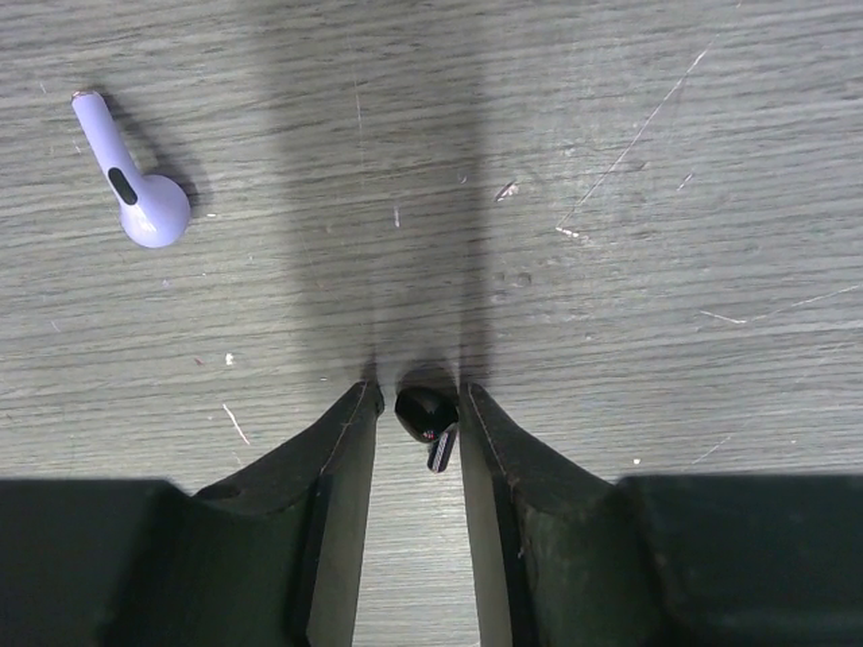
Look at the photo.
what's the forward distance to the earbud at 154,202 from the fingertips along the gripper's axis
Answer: 0.8 cm.
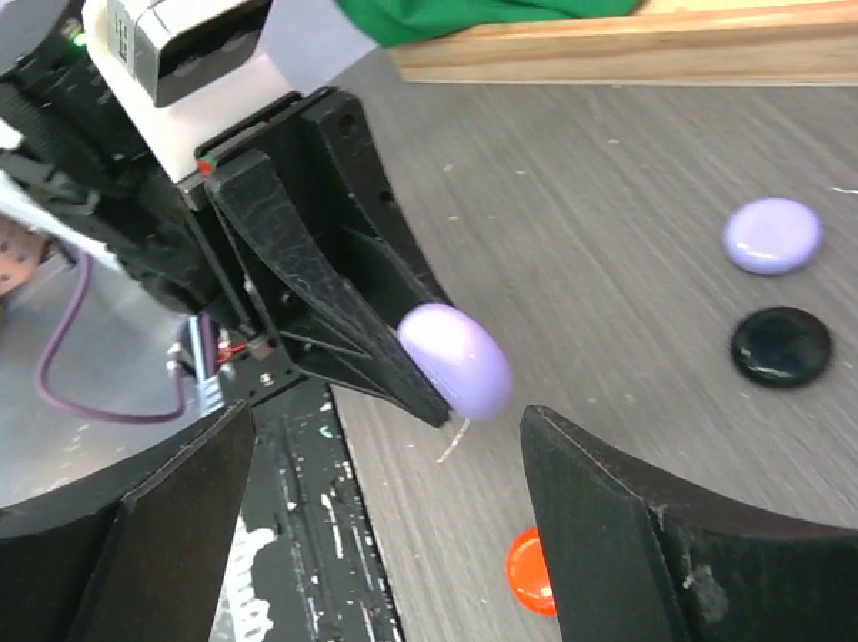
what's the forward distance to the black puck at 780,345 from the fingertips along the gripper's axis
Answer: 11.6 cm.
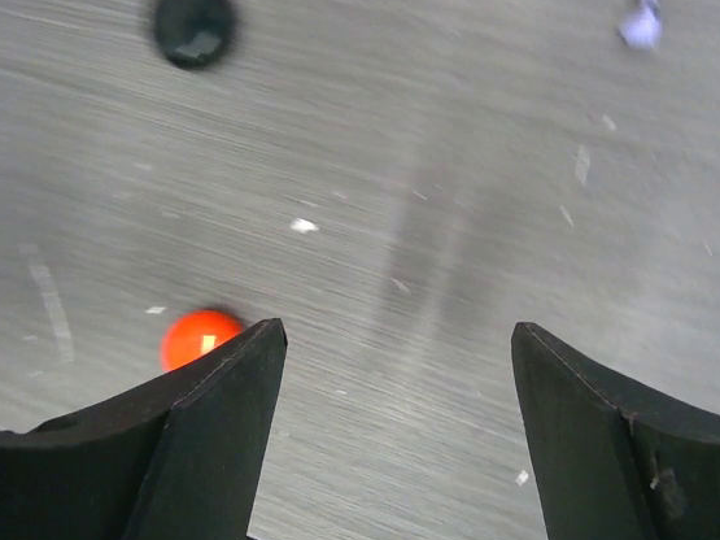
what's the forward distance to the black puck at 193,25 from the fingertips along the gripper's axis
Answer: 19.1 cm.
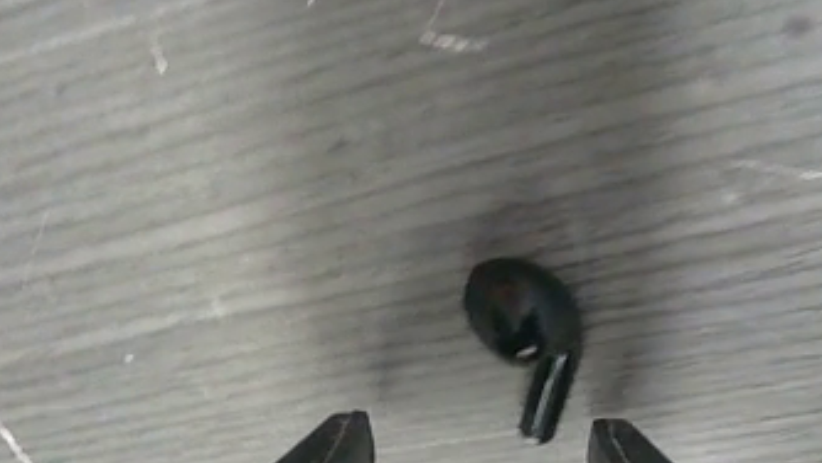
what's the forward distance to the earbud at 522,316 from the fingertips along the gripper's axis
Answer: 0.7 cm.
